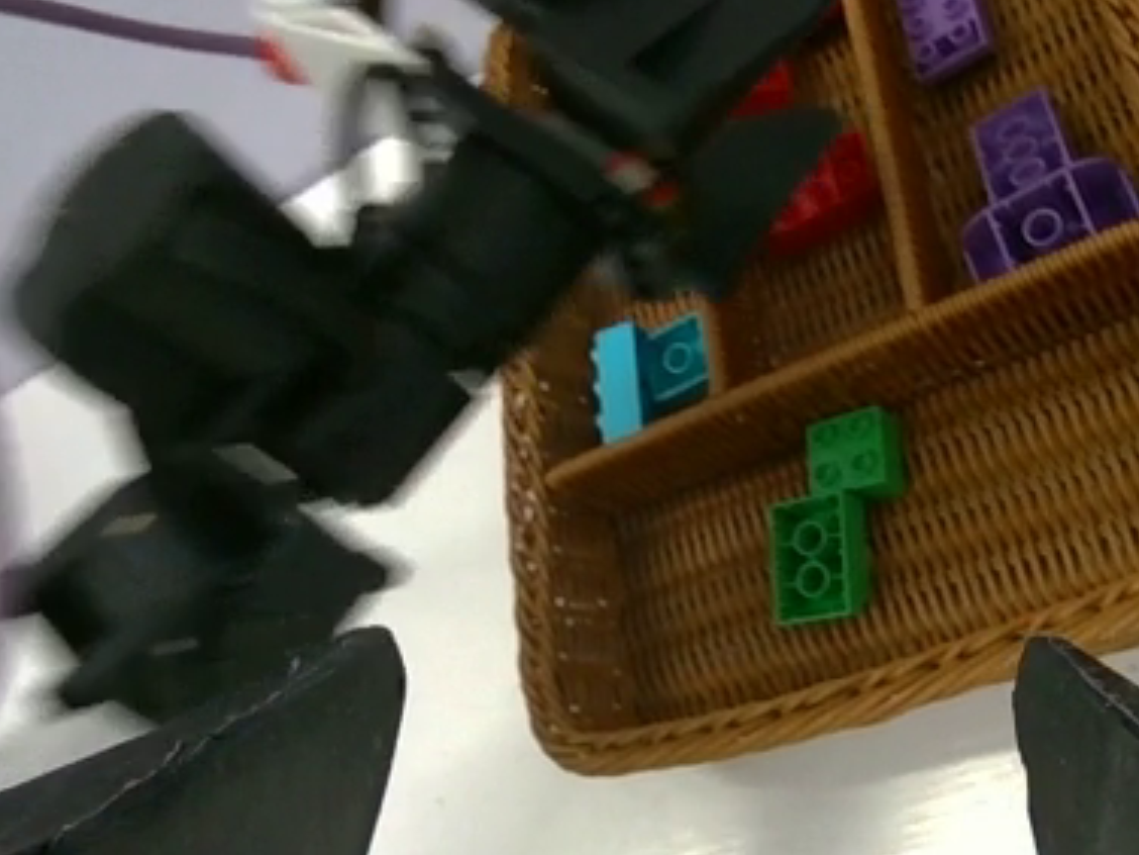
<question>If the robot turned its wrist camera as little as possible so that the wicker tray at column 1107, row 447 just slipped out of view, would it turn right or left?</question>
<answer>left</answer>
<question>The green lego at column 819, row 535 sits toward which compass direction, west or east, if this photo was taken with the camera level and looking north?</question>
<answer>east</answer>
